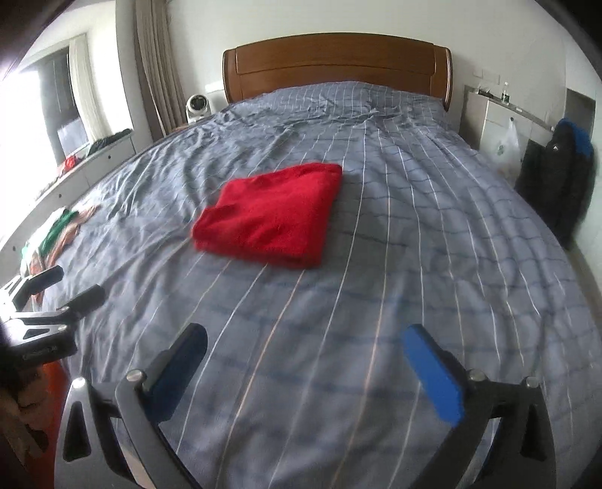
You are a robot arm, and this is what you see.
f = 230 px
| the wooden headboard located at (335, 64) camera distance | 1.16 meters |
